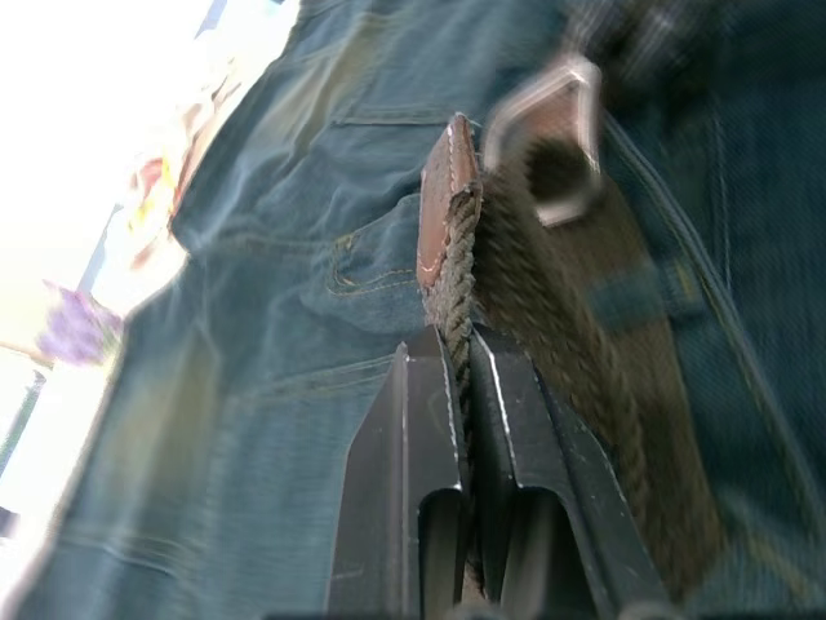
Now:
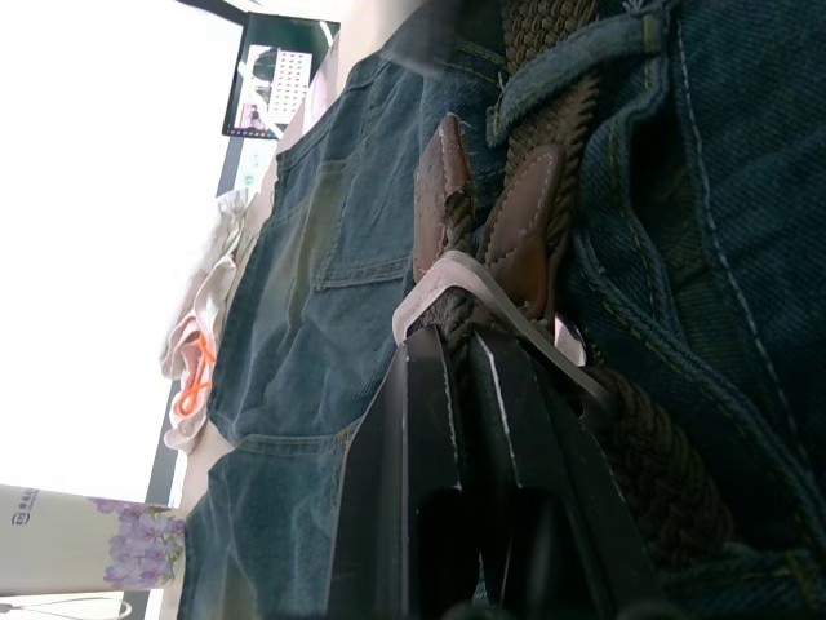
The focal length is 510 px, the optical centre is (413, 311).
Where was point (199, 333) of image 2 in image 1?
[163, 162]
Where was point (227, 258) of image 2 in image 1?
[206, 97]
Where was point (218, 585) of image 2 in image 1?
[168, 362]
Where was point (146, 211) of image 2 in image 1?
[117, 18]
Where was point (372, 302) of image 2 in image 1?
[402, 135]
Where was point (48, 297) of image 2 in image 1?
out of view
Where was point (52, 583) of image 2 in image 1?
out of view
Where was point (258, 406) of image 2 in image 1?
[248, 213]
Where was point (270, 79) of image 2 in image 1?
out of view
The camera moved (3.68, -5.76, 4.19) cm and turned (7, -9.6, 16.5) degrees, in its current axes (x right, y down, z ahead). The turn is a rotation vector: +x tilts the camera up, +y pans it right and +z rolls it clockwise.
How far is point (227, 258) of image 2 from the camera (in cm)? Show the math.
Same point in image 1: (206, 97)
Lens distortion: small
With the camera's turn undone = (206, 97) rotated by (-7, 9.6, -16.5) degrees = (266, 225)
Shift in x = 266 - 227 = 39 px
Pixels from centre = 266 - 413 = -147 px
Depth = (focal length * move right - pixels from centre * move ahead) / shift = (510 * 3.68 - (-147) * 4.19) / 39 = (1876.8 - (-615.93)) / 39 = 2492.73 / 39 = 63.9 cm
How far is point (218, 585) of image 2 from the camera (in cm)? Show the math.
Same point in image 1: (168, 362)
Lens distortion: small
With the camera's turn undone = (168, 362) rotated by (-7, 9.6, -16.5) degrees = (292, 474)
Shift in y = 474 - 585 = -111 px
Pixels from centre = 474 - 311 = 163 px
Depth = (focal length * move down - pixels from centre * move ahead) / shift = (510 * (-5.76) - 163 * 4.19) / (-111) = (-2937.6 - 682.97) / (-111) = -3620.57 / (-111) = 32.6 cm
